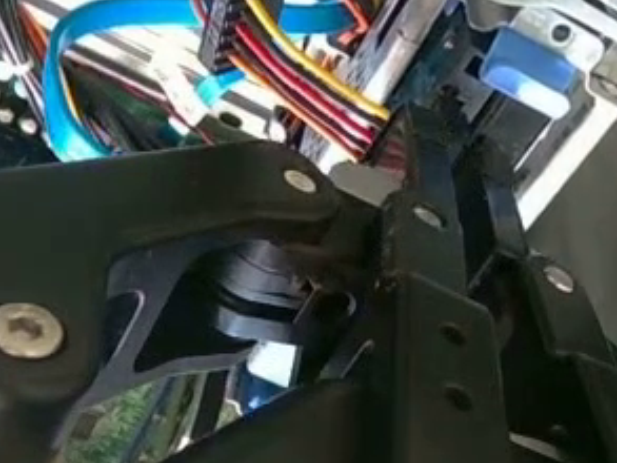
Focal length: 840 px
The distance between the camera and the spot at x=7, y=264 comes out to 81 mm.
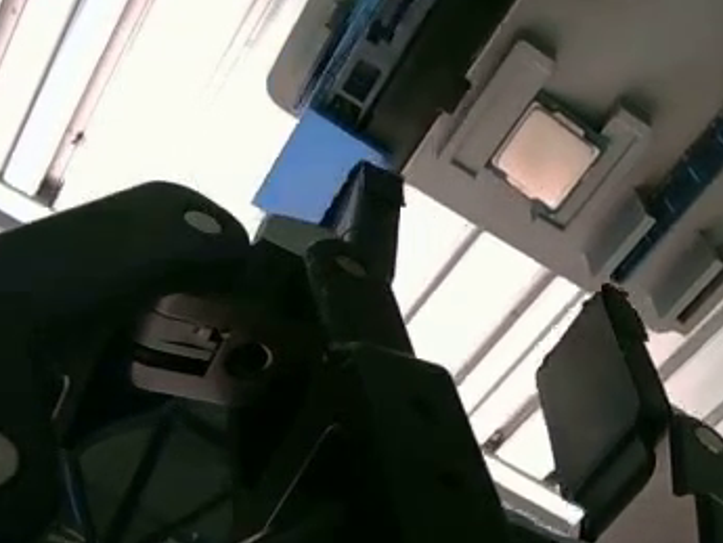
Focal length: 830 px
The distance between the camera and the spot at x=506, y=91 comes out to 313 mm.
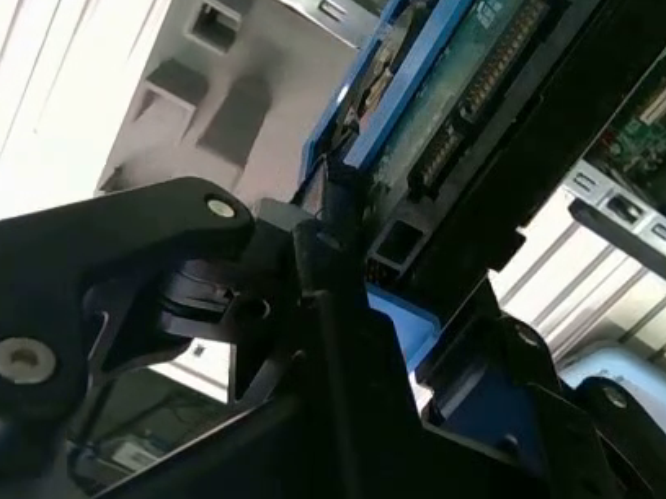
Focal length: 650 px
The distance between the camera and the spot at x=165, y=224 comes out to 104 mm.
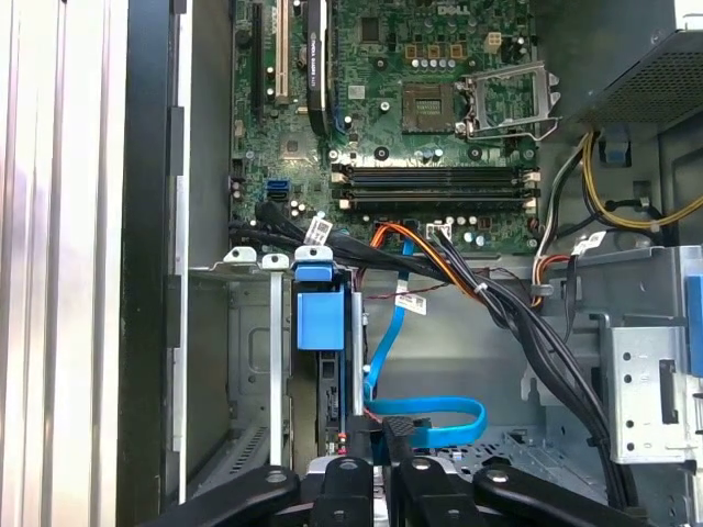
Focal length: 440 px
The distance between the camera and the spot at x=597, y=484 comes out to 266 mm.
